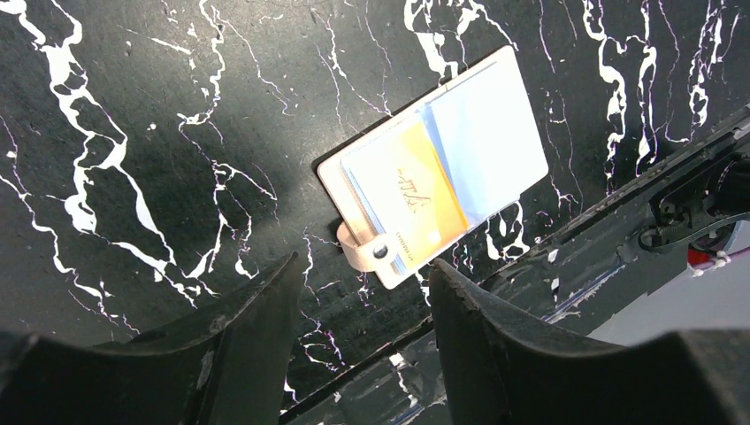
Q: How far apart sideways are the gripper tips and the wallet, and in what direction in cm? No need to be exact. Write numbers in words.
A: Right by six centimetres.
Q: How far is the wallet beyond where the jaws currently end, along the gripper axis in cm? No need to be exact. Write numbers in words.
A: Eleven centimetres.
